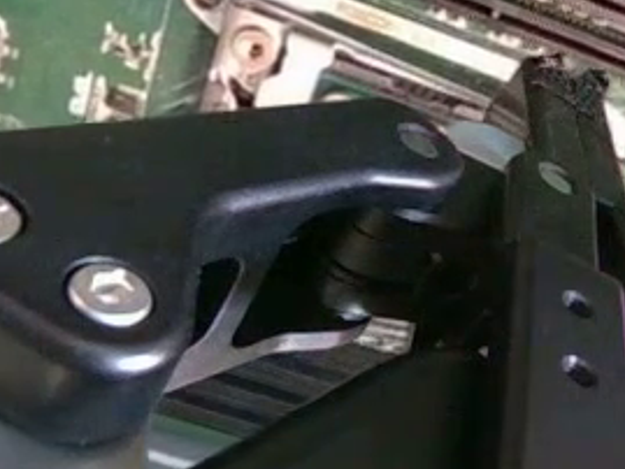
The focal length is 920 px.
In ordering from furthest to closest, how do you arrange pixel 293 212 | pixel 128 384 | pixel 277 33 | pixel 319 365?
pixel 319 365
pixel 277 33
pixel 293 212
pixel 128 384

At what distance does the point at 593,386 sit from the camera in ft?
0.263

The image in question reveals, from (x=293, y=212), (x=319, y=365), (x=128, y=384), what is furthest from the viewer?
(x=319, y=365)

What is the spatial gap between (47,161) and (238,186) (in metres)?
0.017

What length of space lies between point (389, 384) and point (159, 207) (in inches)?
1.02

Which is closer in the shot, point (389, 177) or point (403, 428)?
point (403, 428)

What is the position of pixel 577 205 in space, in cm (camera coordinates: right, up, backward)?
(3.4, 0.4, -11.4)

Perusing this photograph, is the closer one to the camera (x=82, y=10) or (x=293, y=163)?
(x=293, y=163)

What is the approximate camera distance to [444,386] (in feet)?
0.276

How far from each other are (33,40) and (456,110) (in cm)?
8.8

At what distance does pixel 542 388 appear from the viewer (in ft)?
0.254

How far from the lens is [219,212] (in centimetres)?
8.9

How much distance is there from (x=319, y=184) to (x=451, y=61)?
3.65 inches

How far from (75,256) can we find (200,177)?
0.058 feet

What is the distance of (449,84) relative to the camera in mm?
184

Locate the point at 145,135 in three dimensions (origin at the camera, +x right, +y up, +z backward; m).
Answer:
(-0.016, 0.010, -0.094)

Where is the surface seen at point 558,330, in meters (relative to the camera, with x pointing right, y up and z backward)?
(0.023, -0.009, -0.085)

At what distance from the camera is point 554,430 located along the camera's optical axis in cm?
7.3

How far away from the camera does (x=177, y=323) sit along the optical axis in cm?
7.6

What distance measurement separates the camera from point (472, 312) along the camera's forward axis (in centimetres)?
10.2

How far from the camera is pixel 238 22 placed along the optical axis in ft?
0.597

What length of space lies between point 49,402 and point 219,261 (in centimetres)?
3.0

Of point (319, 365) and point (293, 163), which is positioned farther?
point (319, 365)
